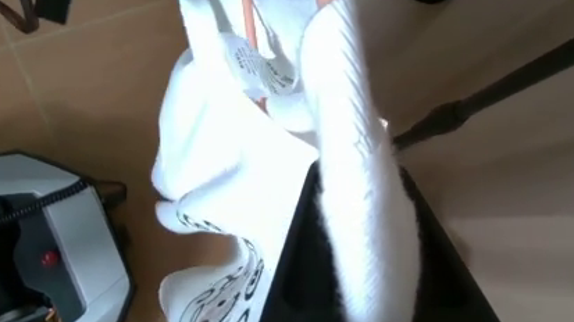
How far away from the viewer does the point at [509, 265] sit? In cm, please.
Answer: 103.1 centimeters or so.
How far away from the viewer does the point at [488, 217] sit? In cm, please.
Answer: 101.0 centimeters or so.
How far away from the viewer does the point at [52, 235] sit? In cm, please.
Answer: 91.9 centimeters or so.
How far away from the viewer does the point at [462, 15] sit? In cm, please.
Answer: 79.9 centimeters or so.
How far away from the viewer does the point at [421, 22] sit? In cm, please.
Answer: 91.8 centimeters or so.
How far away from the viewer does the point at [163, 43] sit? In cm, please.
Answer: 129.3 centimeters or so.
